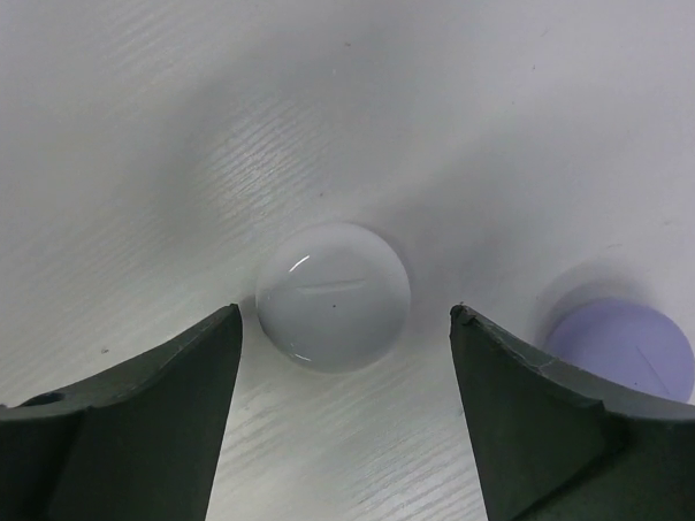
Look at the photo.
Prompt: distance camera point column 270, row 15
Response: 0.144m

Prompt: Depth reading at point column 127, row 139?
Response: 0.146m

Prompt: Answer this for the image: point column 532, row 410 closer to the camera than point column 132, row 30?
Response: yes

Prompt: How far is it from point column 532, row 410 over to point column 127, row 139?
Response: 0.141m

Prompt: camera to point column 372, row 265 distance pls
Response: 0.153m

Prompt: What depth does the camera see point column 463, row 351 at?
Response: 0.135m

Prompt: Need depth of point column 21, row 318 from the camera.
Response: 0.152m

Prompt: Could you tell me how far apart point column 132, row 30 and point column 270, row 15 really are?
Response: 0.044m

